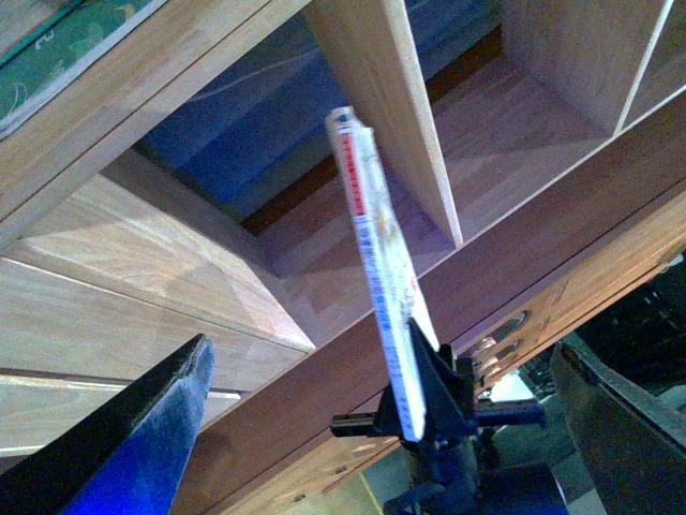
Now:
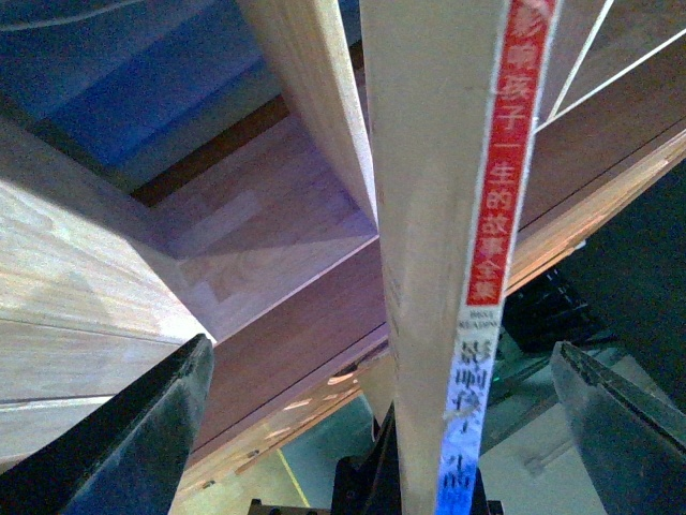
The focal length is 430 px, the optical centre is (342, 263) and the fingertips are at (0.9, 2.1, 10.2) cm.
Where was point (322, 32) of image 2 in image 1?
[404, 75]
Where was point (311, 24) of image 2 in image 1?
[395, 70]
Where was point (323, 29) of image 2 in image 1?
[405, 72]
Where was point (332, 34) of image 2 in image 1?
[412, 74]
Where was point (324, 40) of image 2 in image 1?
[406, 81]
